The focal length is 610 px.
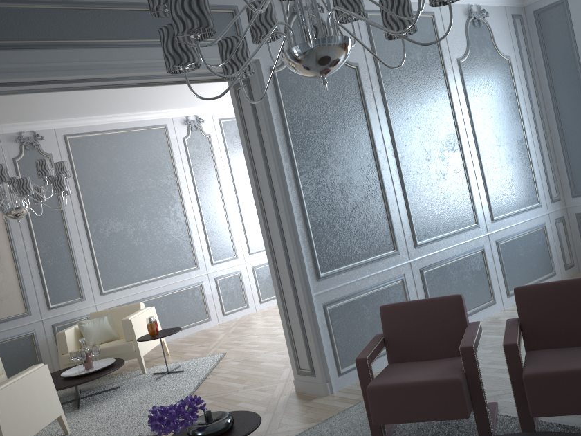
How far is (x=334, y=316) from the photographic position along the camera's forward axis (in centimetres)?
411

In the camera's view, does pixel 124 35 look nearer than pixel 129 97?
Yes

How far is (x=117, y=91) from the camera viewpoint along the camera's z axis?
6.06 m

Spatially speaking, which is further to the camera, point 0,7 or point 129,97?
point 129,97

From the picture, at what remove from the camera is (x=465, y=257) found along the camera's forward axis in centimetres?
504

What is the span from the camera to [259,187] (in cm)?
415

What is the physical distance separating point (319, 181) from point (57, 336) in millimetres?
3325

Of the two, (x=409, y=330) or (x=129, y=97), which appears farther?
(x=129, y=97)

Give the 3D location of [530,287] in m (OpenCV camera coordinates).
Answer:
(1.18, 0.34, 3.03)

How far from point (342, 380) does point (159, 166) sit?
4.27 metres

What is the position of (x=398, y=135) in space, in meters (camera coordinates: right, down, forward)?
(0.83, -0.63, 4.71)

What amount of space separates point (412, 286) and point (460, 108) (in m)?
1.66

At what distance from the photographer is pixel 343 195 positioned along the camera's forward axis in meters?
4.29

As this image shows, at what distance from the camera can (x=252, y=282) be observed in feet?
26.6

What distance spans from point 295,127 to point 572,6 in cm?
329

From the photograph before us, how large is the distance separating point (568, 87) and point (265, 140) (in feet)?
11.2

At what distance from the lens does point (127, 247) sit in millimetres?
7107

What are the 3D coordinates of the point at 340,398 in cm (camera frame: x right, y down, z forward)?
(32, 115, 390)

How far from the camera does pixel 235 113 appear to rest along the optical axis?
4.20 metres

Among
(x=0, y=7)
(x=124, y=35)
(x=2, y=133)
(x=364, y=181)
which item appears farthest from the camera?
(x=2, y=133)

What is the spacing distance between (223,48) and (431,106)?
3060 millimetres

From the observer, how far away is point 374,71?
15.2 feet

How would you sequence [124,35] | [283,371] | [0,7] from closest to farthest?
1. [0,7]
2. [124,35]
3. [283,371]
